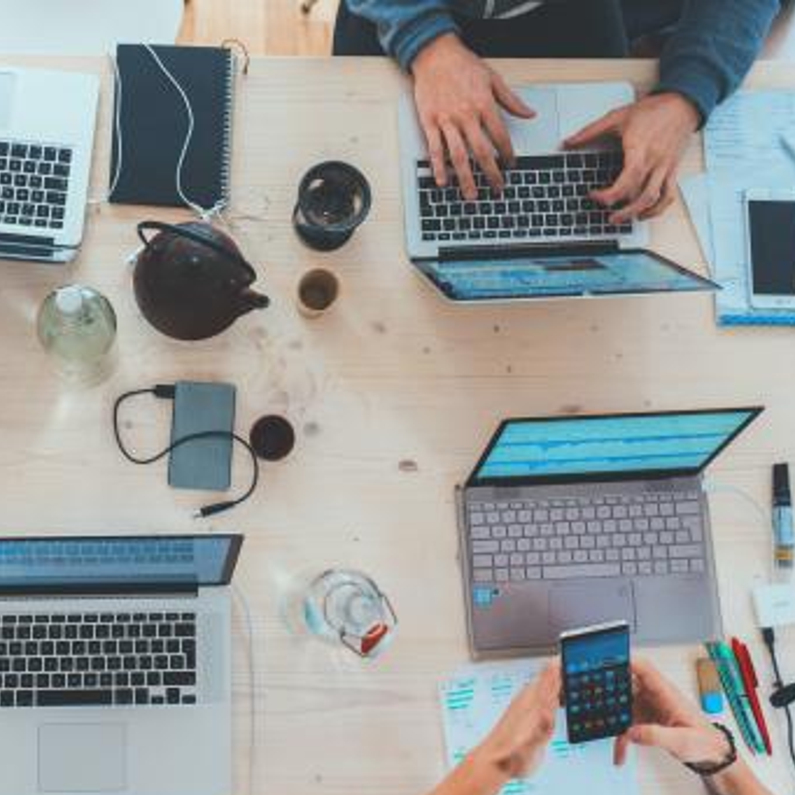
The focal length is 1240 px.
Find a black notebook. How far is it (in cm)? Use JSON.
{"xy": [171, 124], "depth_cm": 161.6}
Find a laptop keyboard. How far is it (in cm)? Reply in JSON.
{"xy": [588, 537], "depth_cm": 155.0}
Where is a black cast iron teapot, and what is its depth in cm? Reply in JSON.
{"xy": [192, 280], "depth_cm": 142.4}
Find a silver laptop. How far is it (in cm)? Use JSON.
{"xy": [80, 670], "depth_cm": 149.6}
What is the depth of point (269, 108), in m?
1.640
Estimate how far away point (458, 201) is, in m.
1.607
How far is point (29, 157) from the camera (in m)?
1.563
